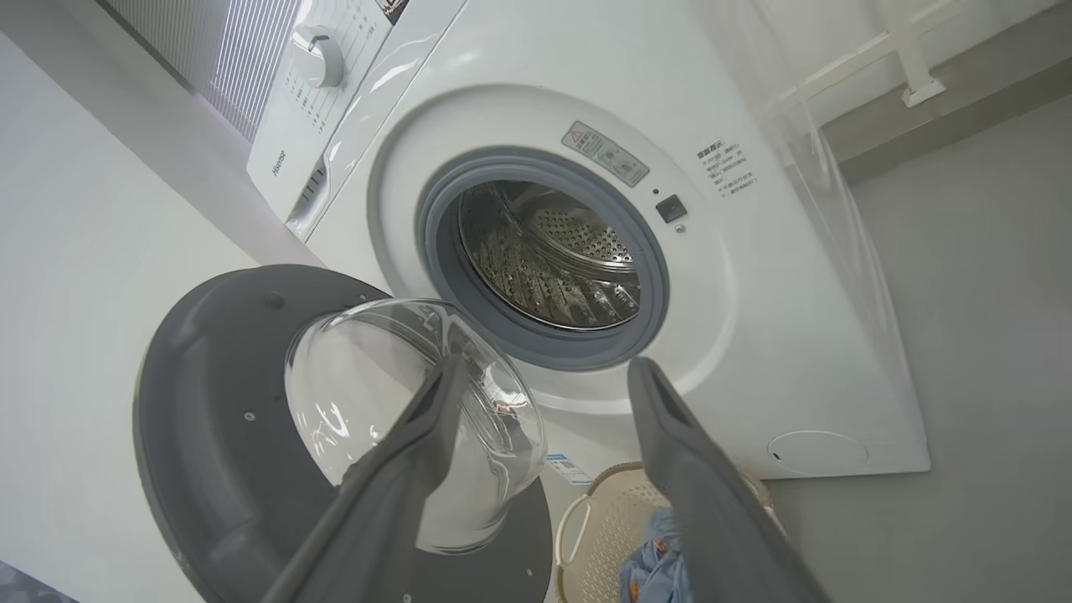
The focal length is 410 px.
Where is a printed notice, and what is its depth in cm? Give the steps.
Location: (582, 139)
Edge pixels: (569, 130), (642, 177)
Span in pixels = √((642 − 569)² + (177 − 130)²) = 87 px
Actual span ≈ 7.8 cm
Distance from the camera = focal length × actual span ÷ span in pixels = 410 × 7.8 ÷ 87 = 36.8 cm
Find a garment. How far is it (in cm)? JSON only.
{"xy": [653, 576], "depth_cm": 52.2}
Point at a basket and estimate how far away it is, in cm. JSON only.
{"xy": [623, 499], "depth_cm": 64.0}
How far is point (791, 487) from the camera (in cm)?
55.8
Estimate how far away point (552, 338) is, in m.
0.623
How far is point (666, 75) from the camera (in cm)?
29.2
